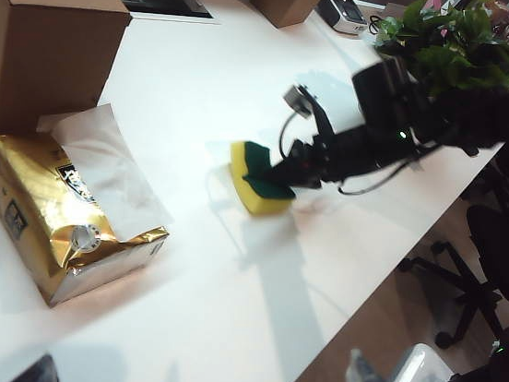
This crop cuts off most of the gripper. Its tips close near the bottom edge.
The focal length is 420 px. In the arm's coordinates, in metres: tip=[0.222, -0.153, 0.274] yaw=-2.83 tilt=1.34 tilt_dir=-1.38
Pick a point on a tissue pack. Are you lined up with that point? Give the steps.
Tissue pack: at (56, 224)
Spot straight below the gripper: below the picture
Gap right in the picture: about -0.055 m
Gap up in the picture: about 0.174 m
Picture right, in the arm's axes = (cos(yaw), sin(yaw)) = (cos(-2.83), sin(-2.83)) = (-0.952, -0.307)
Picture up, in the arm's axes = (-sin(yaw), cos(yaw)) = (0.307, -0.952)
Move = gap right * picture right + gap up * picture up = -0.055 * (-0.952, -0.307) + 0.174 * (0.307, -0.952) = (0.106, -0.149) m
Target = tip + move = (0.222, -0.153) + (0.106, -0.149) = (0.328, -0.302) m
Length of the move = sqrt(0.106^2 + (-0.149)^2) = 0.183 m
Lined up (within 0.02 m)? 0.183 >= 0.02, so no
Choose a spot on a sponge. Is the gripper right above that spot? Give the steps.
Sponge: at (264, 197)
Spot straight below the gripper: below the picture
Gap right in the picture: about 0.152 m
Gap up in the picture: about 0.345 m
Picture right, in the arm's axes = (cos(yaw), sin(yaw)) = (cos(-2.83), sin(-2.83)) = (-0.952, -0.307)
Picture up, in the arm's axes = (-sin(yaw), cos(yaw)) = (0.307, -0.952)
Move = gap right * picture right + gap up * picture up = 0.152 * (-0.952, -0.307) + 0.345 * (0.307, -0.952) = (-0.039, -0.375) m
Target = tip + move = (0.222, -0.153) + (-0.039, -0.375) = (0.183, -0.528) m
Length of the move = sqrt((-0.039)^2 + (-0.375)^2) = 0.377 m
Lined up (within 0.02 m)? 0.377 >= 0.02, so no
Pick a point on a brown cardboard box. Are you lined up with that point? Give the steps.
Brown cardboard box: at (29, 45)
Spot straight below the gripper: below the picture
Gap right in the picture: about -0.113 m
Gap up in the picture: about 0.244 m
Picture right, in the arm's axes = (cos(yaw), sin(yaw)) = (cos(-2.83), sin(-2.83)) = (-0.952, -0.307)
Picture up, in the arm's axes = (-sin(yaw), cos(yaw)) = (0.307, -0.952)
Move = gap right * picture right + gap up * picture up = -0.113 * (-0.952, -0.307) + 0.244 * (0.307, -0.952) = (0.182, -0.198) m
Target = tip + move = (0.222, -0.153) + (0.182, -0.198) = (0.404, -0.351) m
Length of the move = sqrt(0.182^2 + (-0.198)^2) = 0.269 m
Lined up (within 0.02 m)? 0.269 >= 0.02, so no
